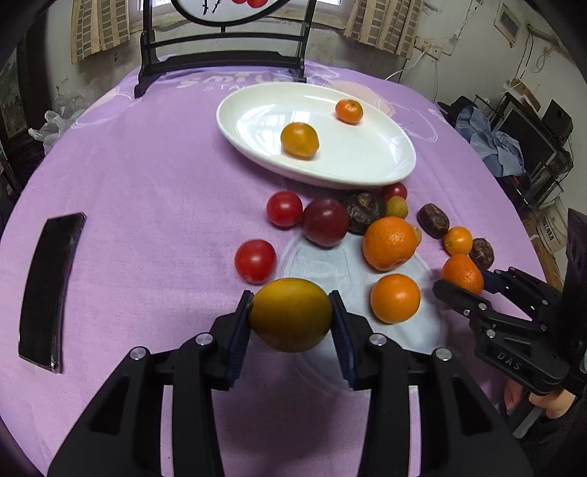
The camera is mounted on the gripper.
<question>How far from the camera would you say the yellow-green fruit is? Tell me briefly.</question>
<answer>From where the picture was taken, the yellow-green fruit is about 9.6 centimeters away.</answer>
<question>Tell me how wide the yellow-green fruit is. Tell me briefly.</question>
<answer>A grasp on the yellow-green fruit requires a jaw opening of about 3.9 centimeters.</answer>
